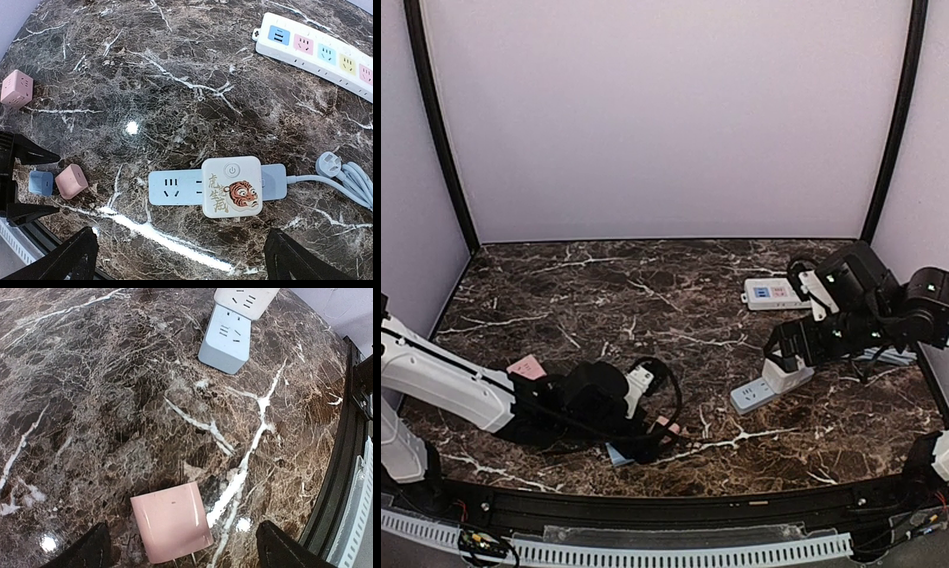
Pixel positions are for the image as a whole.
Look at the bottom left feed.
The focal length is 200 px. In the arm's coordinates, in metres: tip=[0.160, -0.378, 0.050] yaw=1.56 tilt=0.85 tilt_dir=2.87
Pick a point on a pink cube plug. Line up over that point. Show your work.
Pink cube plug: at (172, 521)
Going straight down, the gripper lands at: (180, 531)
Offset right in the picture ≈ -0.005 m
Offset up in the picture ≈ 0.006 m
Picture right, in the arm's axes = (cos(yaw), sin(yaw)) = (cos(1.56), sin(1.56)) = (0.011, 1.000)
Picture up, in the arm's axes = (-sin(yaw), cos(yaw)) = (-1.000, 0.011)
Move = offset right × picture right + offset up × picture up = -0.005 × (0.011, 1.000) + 0.006 × (-1.000, 0.011) = (-0.006, -0.005) m
Target = tip + move = (0.160, -0.378) + (-0.006, -0.005) = (0.154, -0.383) m
Distance to move = √((-0.006)² + (-0.005)²) = 0.008 m
Lined up to begin with (within 0.02 m)? 0.008 < 0.02, so yes
